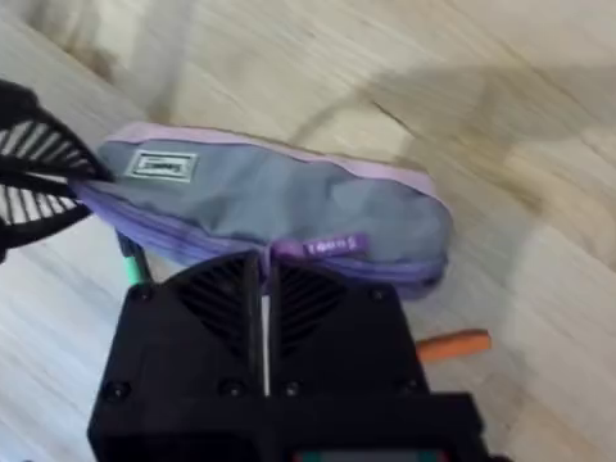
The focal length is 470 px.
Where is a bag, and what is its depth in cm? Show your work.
Position in the image: (216, 193)
Edges: (86, 180), (449, 233)
Size in the image = √((449 − 86)² + (233 − 180)²) = 367 px
Actual size ≈ 19.1 cm
Distance = focal length × actual size / size in the image = 470 × 19.1 / 367 = 24.5 cm
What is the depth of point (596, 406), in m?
0.295
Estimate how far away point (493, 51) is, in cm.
26.6
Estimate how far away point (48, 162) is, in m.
0.245
